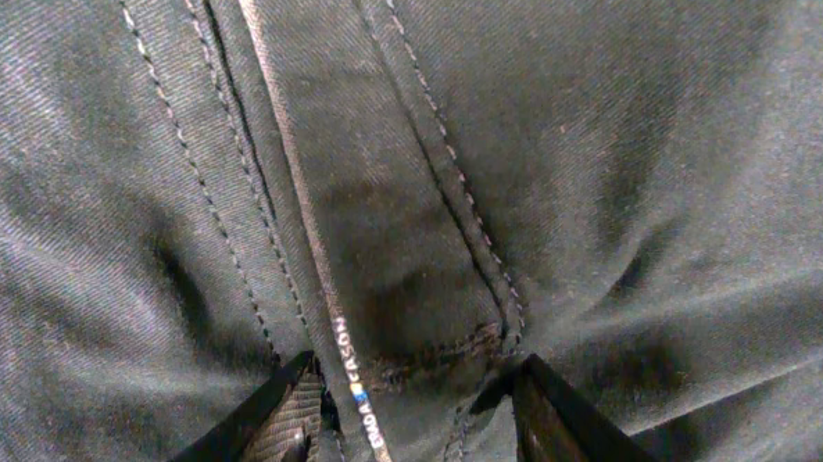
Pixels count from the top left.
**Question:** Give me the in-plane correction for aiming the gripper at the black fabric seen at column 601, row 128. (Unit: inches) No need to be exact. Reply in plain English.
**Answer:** You'd go 1 inch to the right and 2 inches up.

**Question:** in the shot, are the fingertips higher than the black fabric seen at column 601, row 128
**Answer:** No.

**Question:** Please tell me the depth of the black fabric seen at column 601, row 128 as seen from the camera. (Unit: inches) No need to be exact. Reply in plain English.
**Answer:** Approximately 3 inches.

